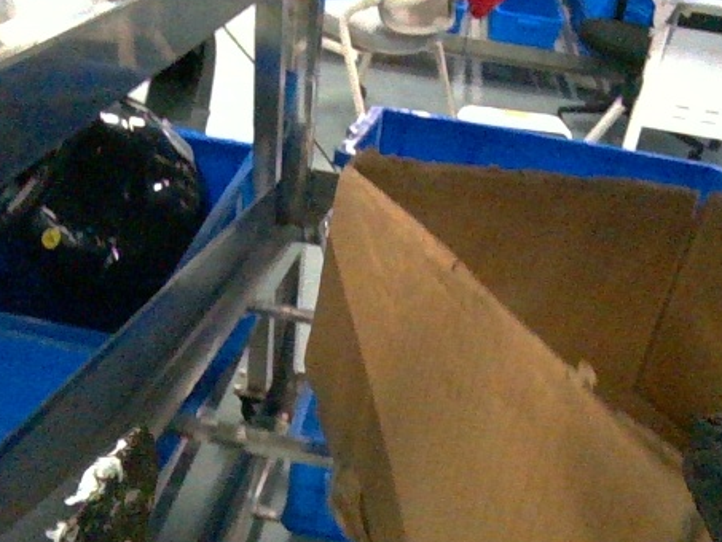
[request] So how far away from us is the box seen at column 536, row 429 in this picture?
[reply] around 20.6 cm
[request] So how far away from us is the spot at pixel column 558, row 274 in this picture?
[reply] around 51.4 cm
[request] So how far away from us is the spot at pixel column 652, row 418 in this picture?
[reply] around 56.0 cm
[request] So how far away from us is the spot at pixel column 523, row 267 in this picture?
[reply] around 49.9 cm
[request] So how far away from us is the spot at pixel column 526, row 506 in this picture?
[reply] around 20.8 cm
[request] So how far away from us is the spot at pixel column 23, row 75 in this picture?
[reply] around 34.4 cm
